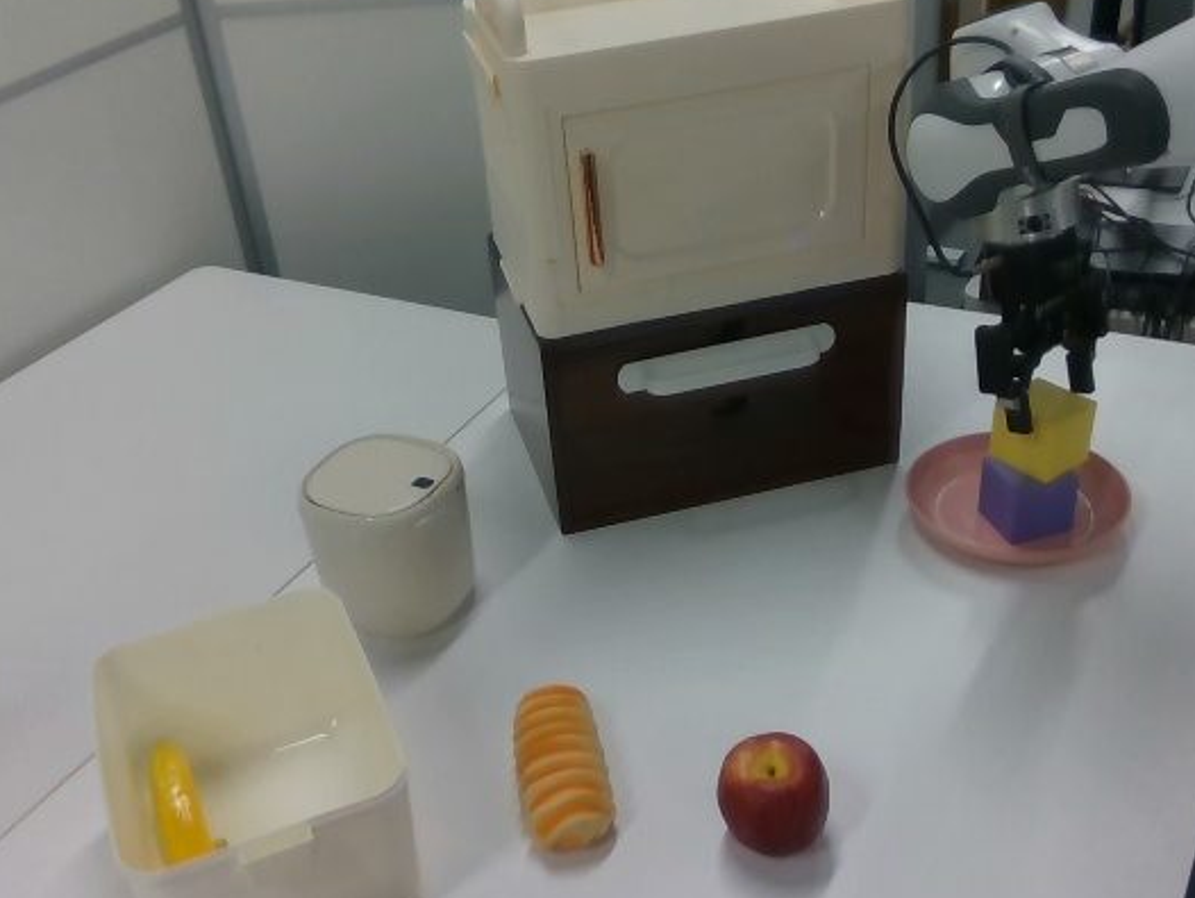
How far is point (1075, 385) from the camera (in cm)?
124.7
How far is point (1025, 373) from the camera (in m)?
1.171
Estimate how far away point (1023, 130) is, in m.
0.926
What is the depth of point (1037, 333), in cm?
117.2
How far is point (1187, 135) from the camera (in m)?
0.832
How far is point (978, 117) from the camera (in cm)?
96.7
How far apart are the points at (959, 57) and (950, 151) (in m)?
0.149
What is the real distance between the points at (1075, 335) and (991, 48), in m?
0.270
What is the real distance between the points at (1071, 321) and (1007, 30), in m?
0.261
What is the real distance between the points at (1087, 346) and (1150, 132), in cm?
40.5
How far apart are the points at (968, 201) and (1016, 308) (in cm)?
17.9
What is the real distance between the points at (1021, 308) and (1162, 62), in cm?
34.9
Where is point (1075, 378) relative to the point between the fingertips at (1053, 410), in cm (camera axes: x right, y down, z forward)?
2.8, -2.9, 2.2
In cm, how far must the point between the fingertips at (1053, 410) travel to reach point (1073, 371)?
4.8
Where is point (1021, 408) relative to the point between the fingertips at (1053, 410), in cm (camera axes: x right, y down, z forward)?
-4.1, -0.1, -4.0
